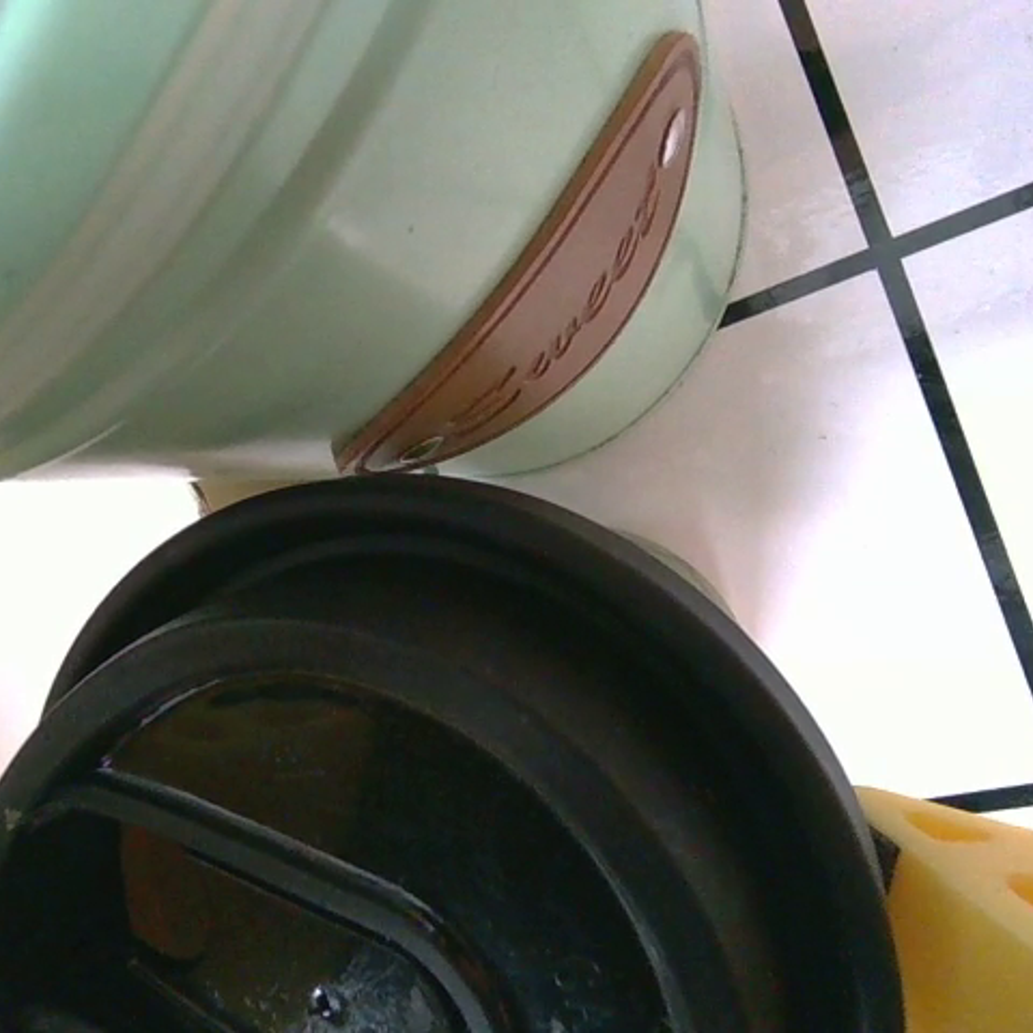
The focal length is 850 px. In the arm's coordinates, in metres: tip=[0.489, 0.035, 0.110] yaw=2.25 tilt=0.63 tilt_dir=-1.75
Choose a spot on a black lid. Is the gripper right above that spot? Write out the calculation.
Black lid: pixel (425, 797)
Where the gripper would land: (422, 839)
Offset right in the image ≈ 0.013 m
Offset up in the image ≈ 0.015 m
Image right, in the arm's axes = (cos(yaw), sin(yaw)) = (cos(2.25), sin(2.25)) = (-0.628, 0.778)
Image up, in the arm's axes = (-sin(yaw), cos(yaw)) = (-0.778, -0.628)
Move = offset right · image right + offset up · image up = 0.013 · (-0.628, 0.778) + 0.015 · (-0.778, -0.628) = (-0.020, 0.001) m
New position = tip + move = (0.489, 0.035) + (-0.020, 0.001) = (0.469, 0.036) m
Length of the move = √((-0.020)² + 0.001²) = 0.02002 m
Lined up (within 0.02 m)? 0.02002 ≥ 0.02, so no
